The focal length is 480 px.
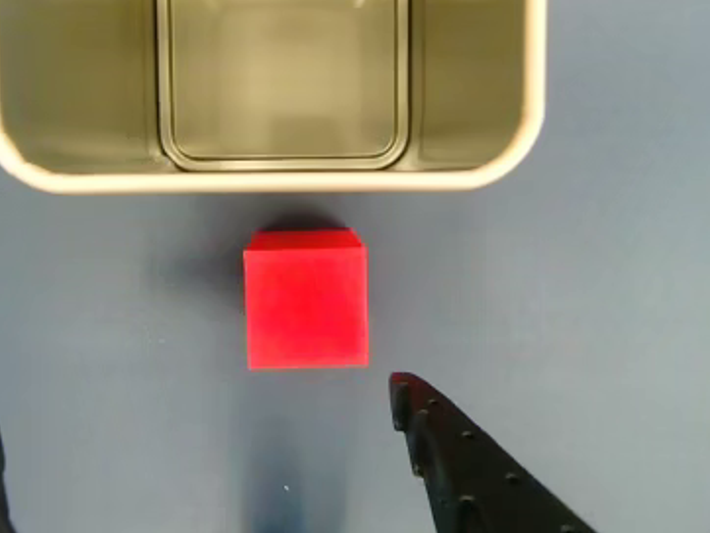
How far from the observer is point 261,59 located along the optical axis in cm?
15.8

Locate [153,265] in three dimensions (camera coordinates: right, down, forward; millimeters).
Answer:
(-73, 0, 171)

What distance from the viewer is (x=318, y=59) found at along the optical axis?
161mm

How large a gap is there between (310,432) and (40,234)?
124 millimetres

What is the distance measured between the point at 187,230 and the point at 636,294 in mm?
167

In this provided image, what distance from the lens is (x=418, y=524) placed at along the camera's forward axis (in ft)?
0.67

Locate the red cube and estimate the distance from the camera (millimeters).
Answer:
[304,296], 143 millimeters

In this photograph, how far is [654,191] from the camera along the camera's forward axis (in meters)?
0.19

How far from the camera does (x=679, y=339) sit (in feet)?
0.66

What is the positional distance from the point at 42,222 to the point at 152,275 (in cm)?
4.3

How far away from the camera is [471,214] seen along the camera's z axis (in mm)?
180

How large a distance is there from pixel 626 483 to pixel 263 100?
0.20 meters

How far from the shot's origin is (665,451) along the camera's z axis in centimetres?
21.0

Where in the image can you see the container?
[257,179]

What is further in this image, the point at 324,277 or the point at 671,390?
the point at 671,390

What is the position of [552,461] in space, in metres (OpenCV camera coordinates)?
(0.074, 0.073, 0.207)

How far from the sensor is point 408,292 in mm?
184
